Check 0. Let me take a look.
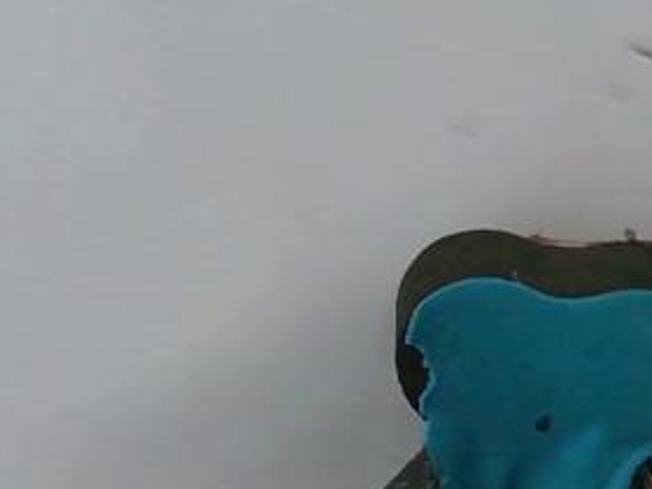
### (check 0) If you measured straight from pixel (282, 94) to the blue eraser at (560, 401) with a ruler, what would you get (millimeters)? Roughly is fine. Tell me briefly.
Around 47mm.

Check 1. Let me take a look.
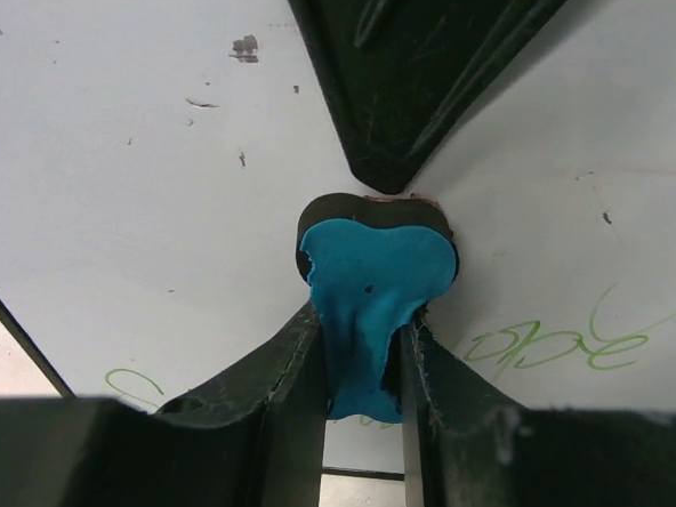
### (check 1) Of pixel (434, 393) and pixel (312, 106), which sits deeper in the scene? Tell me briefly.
Pixel (312, 106), I'd say.

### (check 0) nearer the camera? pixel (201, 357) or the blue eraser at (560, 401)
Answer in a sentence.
Pretty sure it's the blue eraser at (560, 401).

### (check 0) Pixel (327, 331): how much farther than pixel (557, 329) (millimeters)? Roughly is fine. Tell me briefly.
27mm behind.

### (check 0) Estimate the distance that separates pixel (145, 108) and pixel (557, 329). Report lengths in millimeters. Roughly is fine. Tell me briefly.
Looks like 53mm.

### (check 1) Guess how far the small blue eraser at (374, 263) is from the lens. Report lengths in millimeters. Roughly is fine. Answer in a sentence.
Its depth is about 115mm.

